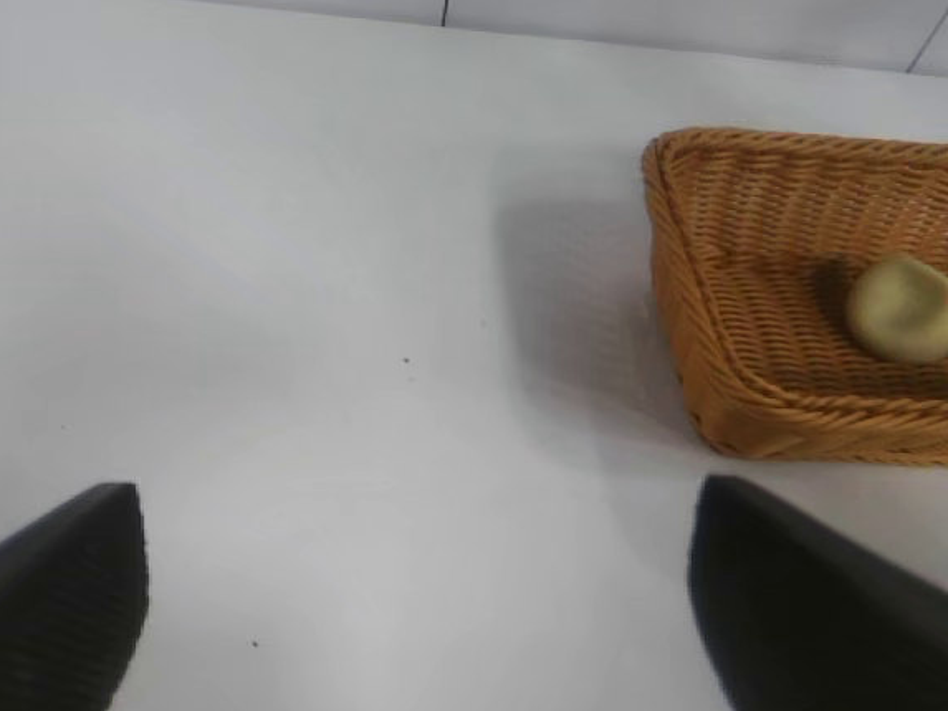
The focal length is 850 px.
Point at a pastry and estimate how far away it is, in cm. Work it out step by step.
Position in the image: (899, 308)
Endpoints: (895, 253), (895, 361)
Size in the image = 361 - 253 = 108 px
Physical size ~ 5.9 cm
Depth = focal length * physical size / size in the image = 850 * 5.9 / 108 = 46.4 cm
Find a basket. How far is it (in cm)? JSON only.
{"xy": [718, 237], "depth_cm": 51.3}
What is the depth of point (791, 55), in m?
0.697
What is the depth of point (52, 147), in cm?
52.7
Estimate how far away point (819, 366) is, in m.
0.472
